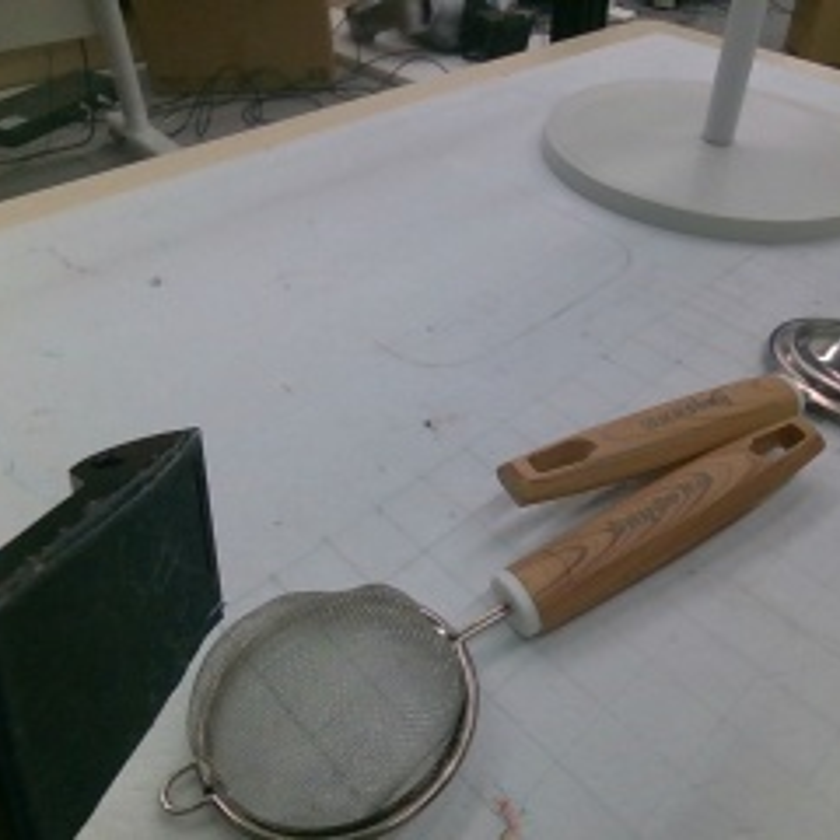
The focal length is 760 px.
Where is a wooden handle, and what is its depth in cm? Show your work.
Location: (645, 442)
Edge pixels: (640, 411), (659, 468)
Span in pixels = √((659 - 640)² + (468 - 411)²) = 60 px
Physical span ≈ 1.9 cm
Depth = focal length × physical span / span in pixels = 760 × 1.9 / 60 = 24.1 cm
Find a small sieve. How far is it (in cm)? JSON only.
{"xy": [334, 715], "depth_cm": 19.4}
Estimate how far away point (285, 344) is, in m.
0.309
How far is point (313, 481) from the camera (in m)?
0.254
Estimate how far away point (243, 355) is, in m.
0.303
